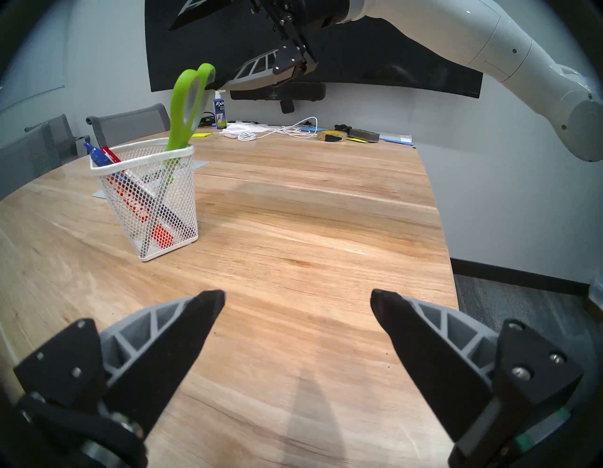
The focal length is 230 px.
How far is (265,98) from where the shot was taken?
102.2cm

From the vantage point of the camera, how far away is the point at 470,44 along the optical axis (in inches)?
8.27

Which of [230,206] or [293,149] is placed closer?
[230,206]

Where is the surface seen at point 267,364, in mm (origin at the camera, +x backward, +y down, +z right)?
(-151, 90, -22)

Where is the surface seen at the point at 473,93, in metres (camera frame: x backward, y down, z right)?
(-0.749, -0.536, 0.669)

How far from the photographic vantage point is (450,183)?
1079mm

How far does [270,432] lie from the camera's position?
11.4cm

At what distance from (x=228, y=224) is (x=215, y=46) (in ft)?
3.735

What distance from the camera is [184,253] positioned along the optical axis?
0.250m

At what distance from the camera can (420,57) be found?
75.8 centimetres

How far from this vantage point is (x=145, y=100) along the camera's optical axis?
1339mm

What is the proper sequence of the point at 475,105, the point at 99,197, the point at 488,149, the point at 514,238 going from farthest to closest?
the point at 514,238 > the point at 488,149 > the point at 475,105 > the point at 99,197

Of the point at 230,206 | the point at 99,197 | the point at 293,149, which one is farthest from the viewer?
the point at 293,149

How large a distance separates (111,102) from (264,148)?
163.8 centimetres

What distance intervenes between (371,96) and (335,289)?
1.083 m

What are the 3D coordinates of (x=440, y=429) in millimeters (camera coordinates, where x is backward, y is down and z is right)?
(-110, 119, 84)

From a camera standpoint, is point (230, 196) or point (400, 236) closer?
point (400, 236)

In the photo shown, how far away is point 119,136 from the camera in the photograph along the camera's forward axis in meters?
0.890

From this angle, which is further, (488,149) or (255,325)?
(488,149)

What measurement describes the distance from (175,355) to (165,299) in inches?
5.76

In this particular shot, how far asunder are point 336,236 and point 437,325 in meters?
0.215

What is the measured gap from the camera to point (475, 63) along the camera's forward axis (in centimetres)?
23.3

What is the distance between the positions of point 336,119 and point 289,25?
3.221ft
